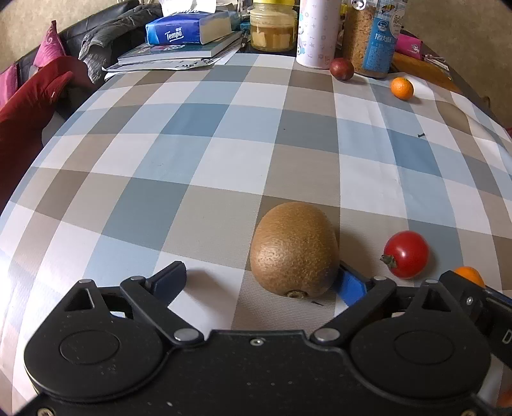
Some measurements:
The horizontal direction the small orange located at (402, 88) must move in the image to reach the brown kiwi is left.
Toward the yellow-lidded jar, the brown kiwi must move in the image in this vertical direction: up.
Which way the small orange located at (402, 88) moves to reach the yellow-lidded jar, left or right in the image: left.
